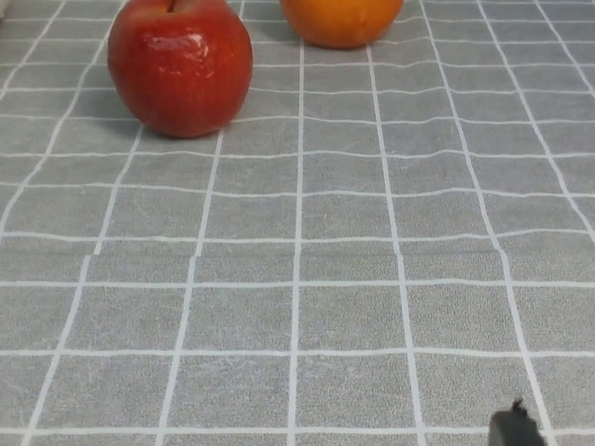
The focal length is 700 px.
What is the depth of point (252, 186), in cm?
39.6
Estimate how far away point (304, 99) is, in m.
0.476
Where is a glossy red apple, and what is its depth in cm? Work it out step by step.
Location: (180, 39)
Edges: (108, 68), (252, 68)
Size in the image = 252 - 108 = 144 px
Physical size ≈ 8.2 cm
Distance = focal length * physical size / size in the image = 700 * 8.2 / 144 = 39.9 cm
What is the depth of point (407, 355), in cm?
30.0
